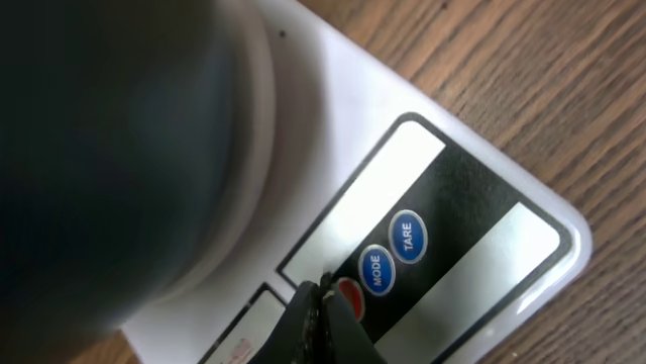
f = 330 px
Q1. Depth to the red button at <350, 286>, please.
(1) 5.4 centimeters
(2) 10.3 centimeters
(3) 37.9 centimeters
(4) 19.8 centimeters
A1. (2) 10.3 centimeters

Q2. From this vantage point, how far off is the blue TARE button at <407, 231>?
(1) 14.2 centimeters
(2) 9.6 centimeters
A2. (2) 9.6 centimeters

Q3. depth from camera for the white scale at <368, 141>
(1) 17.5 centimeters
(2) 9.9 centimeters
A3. (2) 9.9 centimeters

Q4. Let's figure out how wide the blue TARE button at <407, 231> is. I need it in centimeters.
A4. 1.1 centimeters.

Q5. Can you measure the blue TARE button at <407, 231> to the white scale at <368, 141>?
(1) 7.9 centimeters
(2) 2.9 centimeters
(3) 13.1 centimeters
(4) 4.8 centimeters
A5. (2) 2.9 centimeters

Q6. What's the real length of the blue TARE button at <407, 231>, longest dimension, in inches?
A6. 0.6 inches.

